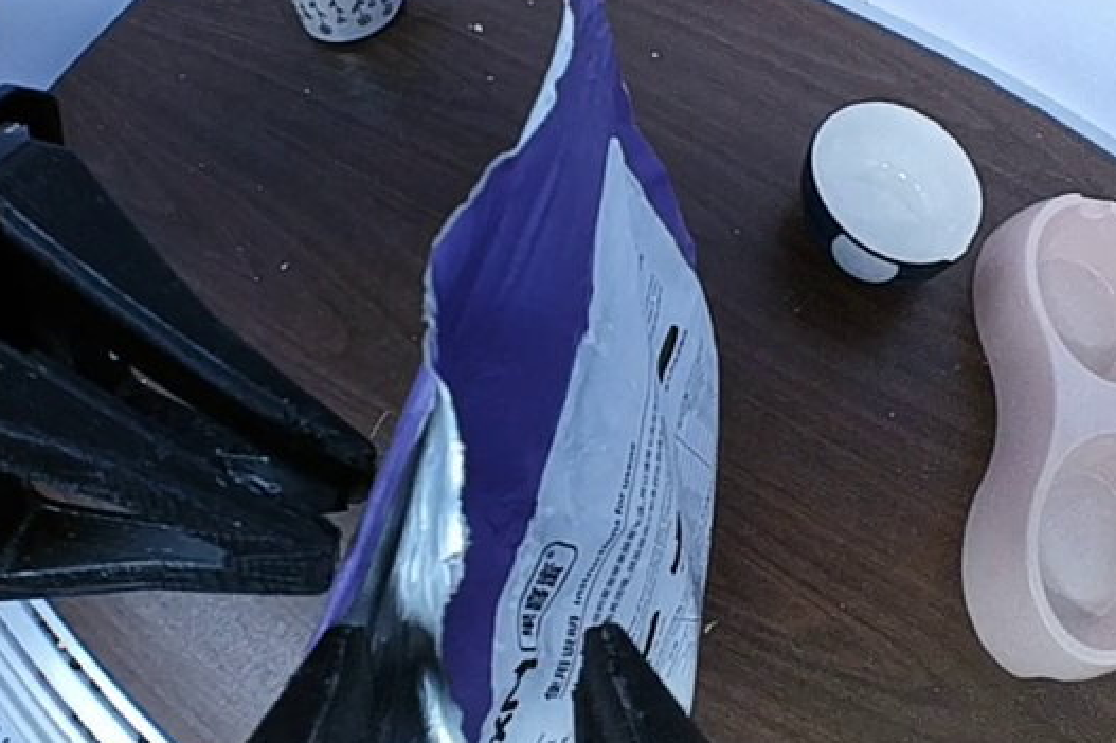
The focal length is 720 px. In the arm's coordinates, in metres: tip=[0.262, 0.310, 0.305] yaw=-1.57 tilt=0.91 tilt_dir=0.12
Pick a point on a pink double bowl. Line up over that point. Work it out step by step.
Pink double bowl: pixel (1049, 526)
Spot straight below the gripper: (475, 656)
Error right in the picture ≈ 0.295 m
Error up in the picture ≈ 0.014 m
Picture right, in the arm's axes = (cos(yaw), sin(yaw)) = (cos(-1.57), sin(-1.57)) = (0.001, -1.000)
Picture up, in the arm's axes = (-sin(yaw), cos(yaw)) = (1.000, 0.001)
Move = error right × picture right + error up × picture up = 0.295 × (0.001, -1.000) + 0.014 × (1.000, 0.001) = (0.014, -0.295) m
Target = tip + move = (0.262, 0.310) + (0.014, -0.295) = (0.276, 0.015) m
Length of the move = √(0.014² + (-0.295)²) = 0.295 m
Lined up before moving (within 0.02 m)? 0.295 ≥ 0.02, so no
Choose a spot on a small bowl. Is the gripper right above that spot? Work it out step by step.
Small bowl: pixel (892, 202)
Spot straight below the gripper: (475, 656)
Error right in the picture ≈ 0.230 m
Error up in the picture ≈ 0.229 m
Picture right, in the arm's axes = (cos(yaw), sin(yaw)) = (cos(-1.57), sin(-1.57)) = (0.001, -1.000)
Picture up, in the arm's axes = (-sin(yaw), cos(yaw)) = (1.000, 0.001)
Move = error right × picture right + error up × picture up = 0.230 × (0.001, -1.000) + 0.229 × (1.000, 0.001) = (0.229, -0.230) m
Target = tip + move = (0.262, 0.310) + (0.229, -0.230) = (0.491, 0.080) m
Length of the move = √(0.229² + (-0.230)²) = 0.325 m
Lined up (within 0.02 m)? 0.325 ≥ 0.02, so no
